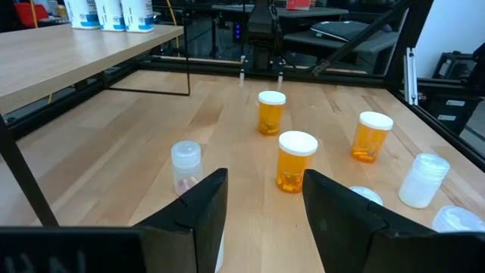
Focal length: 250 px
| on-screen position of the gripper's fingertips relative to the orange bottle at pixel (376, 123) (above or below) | below |
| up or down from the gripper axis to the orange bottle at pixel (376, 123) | down |
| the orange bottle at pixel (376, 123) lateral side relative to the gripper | right |
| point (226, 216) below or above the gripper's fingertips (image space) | below |
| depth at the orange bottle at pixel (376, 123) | 34.3 centimeters |
